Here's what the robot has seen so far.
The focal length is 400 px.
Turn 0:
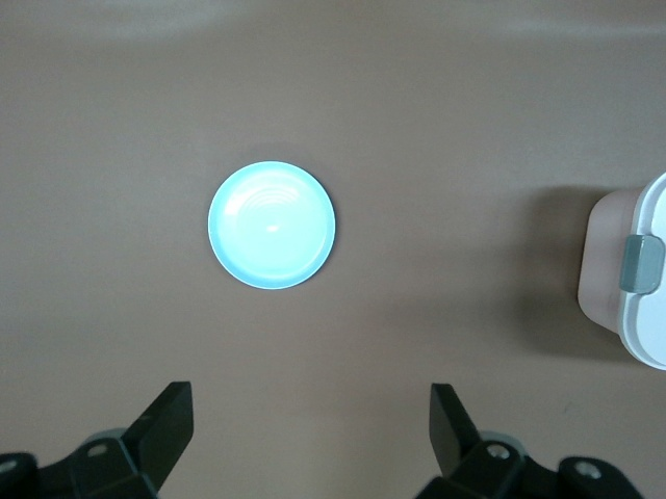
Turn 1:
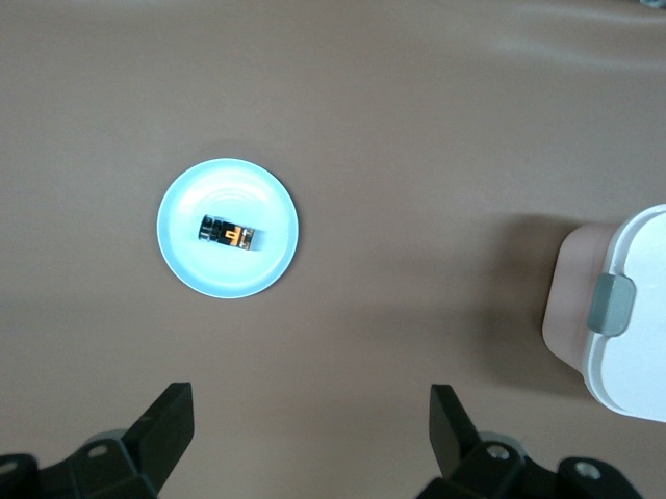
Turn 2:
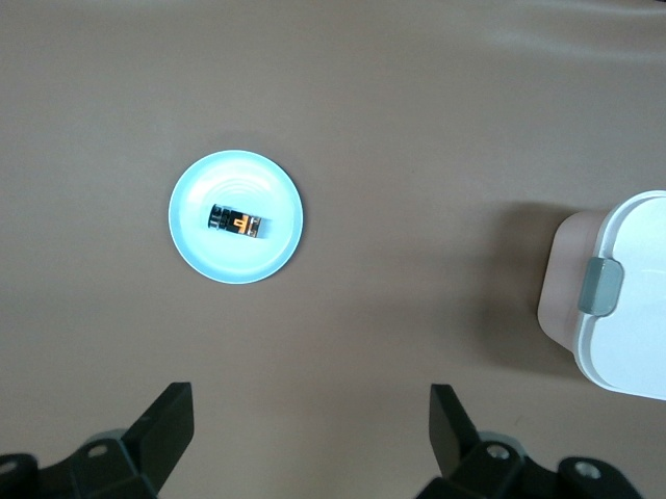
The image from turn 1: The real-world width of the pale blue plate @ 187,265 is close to 7 in.
